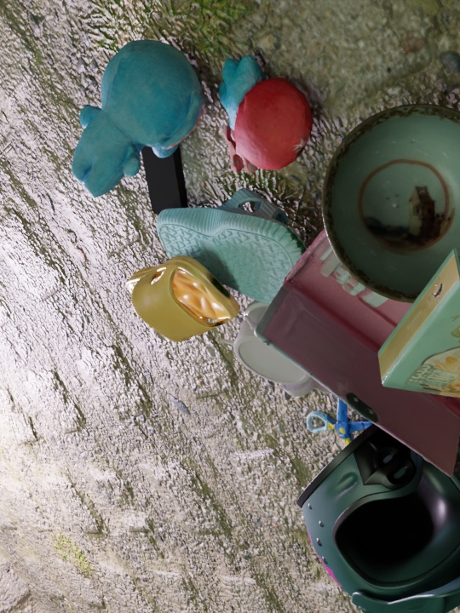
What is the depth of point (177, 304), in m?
0.93
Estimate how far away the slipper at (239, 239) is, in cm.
88.4
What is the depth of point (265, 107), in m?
0.74
